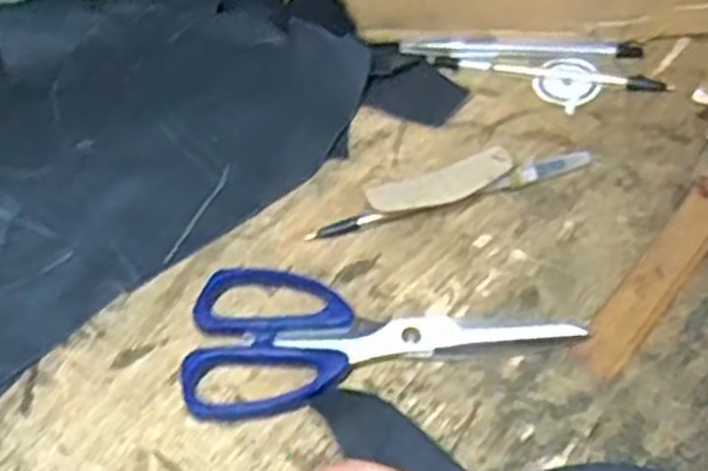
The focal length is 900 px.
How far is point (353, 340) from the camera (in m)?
0.430
